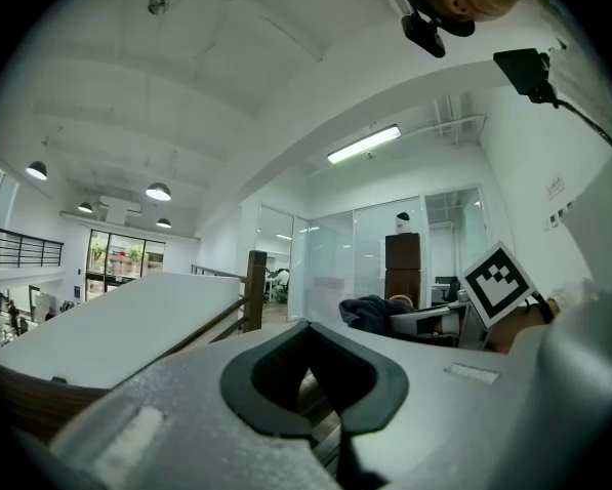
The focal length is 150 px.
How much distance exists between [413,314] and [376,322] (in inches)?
2.18

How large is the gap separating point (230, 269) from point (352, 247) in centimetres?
222.1

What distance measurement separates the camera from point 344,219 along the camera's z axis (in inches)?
119.61

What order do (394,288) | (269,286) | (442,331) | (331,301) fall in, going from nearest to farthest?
(442,331) < (394,288) < (331,301) < (269,286)

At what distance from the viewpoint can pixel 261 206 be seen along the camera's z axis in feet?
9.548

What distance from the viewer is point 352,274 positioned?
2.754m

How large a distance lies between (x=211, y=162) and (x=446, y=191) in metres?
4.647

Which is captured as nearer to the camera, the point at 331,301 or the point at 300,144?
the point at 300,144

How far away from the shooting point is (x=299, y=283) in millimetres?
3371

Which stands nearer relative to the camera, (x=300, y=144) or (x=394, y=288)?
(x=394, y=288)

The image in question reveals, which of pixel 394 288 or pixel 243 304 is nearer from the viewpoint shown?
pixel 394 288

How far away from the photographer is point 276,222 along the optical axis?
3.217 m

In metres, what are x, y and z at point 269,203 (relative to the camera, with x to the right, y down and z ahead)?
(-0.716, -0.812, 2.948)

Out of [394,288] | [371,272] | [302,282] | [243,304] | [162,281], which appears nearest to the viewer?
[394,288]

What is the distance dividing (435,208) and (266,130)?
282.2 cm

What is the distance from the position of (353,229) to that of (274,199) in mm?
1655

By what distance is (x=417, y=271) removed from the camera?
1.733ft

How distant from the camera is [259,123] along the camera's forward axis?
1.967m

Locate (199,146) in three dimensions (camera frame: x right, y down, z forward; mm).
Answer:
(-2257, -2120, 2626)

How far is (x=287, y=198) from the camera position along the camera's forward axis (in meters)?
3.293

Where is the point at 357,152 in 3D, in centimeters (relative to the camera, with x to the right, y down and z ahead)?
(76.9, -140.1, 210.1)

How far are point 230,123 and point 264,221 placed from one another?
1.992m

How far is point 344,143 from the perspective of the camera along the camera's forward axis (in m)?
2.469
